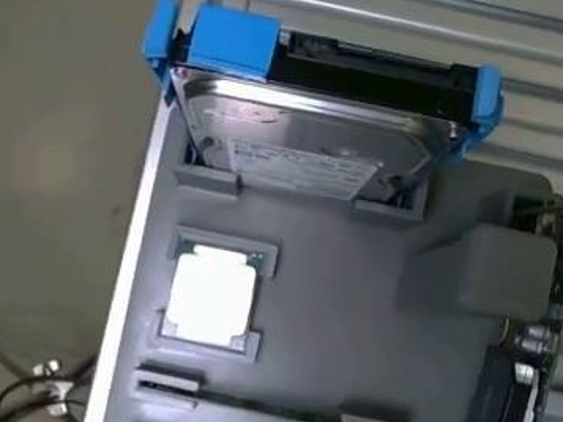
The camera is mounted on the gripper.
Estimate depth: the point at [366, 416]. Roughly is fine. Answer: 33 centimetres
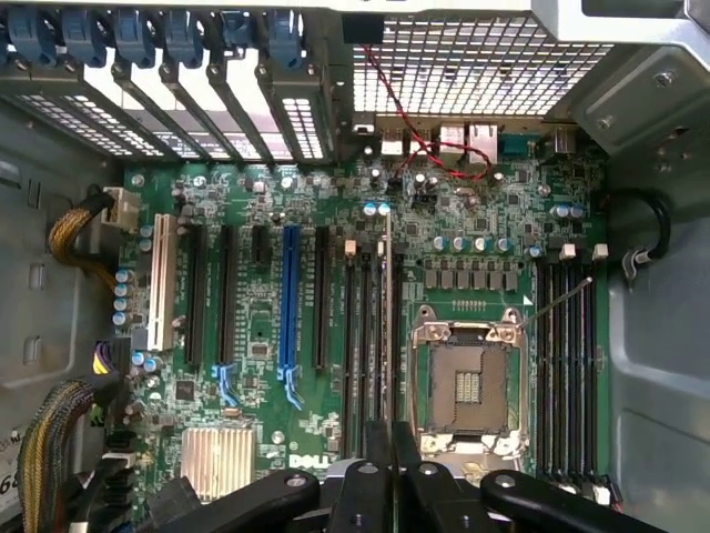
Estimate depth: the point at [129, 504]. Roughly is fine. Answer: 27 centimetres
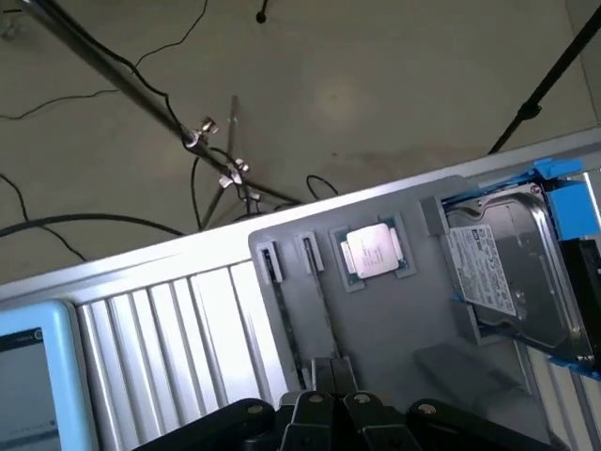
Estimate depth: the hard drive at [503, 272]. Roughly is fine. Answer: 23 centimetres
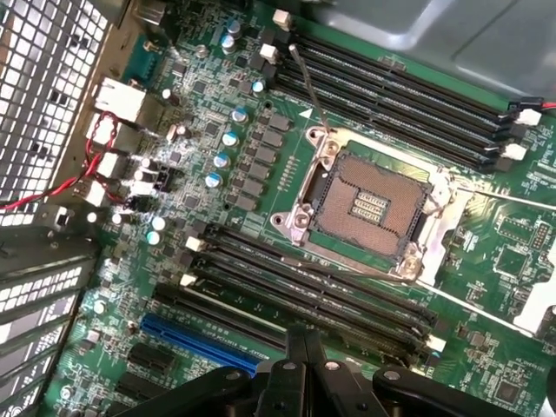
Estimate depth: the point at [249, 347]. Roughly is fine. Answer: 21 centimetres
